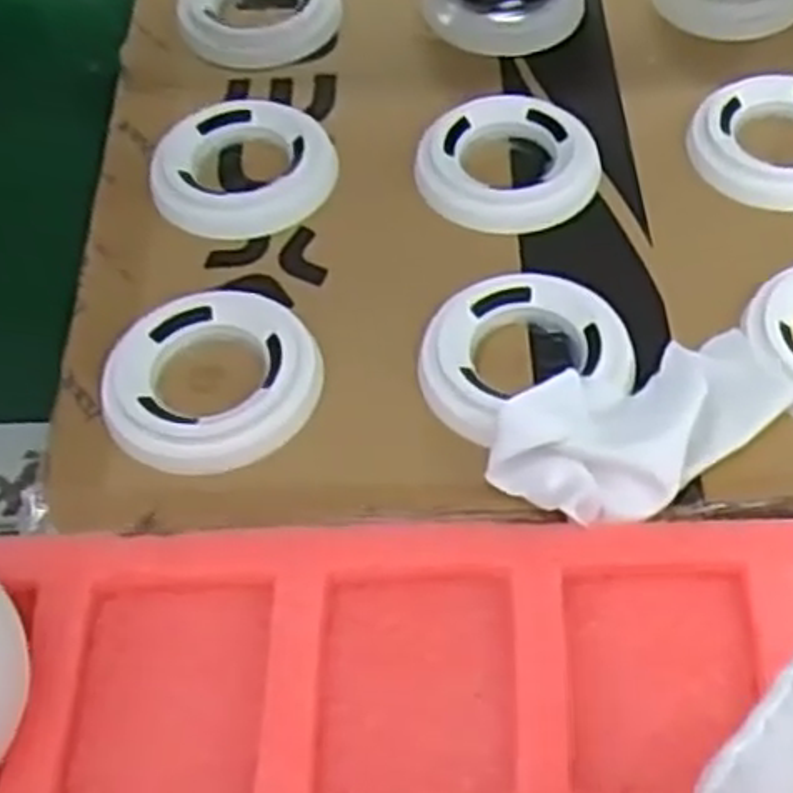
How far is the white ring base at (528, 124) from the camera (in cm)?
43.2
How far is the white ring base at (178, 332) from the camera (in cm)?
36.9
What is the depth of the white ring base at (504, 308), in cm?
37.3
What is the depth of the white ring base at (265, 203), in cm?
43.1
